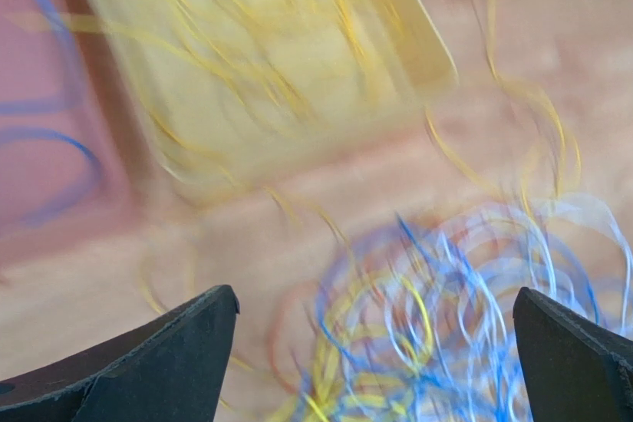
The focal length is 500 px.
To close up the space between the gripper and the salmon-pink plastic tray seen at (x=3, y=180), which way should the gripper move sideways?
left
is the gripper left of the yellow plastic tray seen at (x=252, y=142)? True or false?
false
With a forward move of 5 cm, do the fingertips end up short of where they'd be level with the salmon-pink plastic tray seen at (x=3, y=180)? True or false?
true
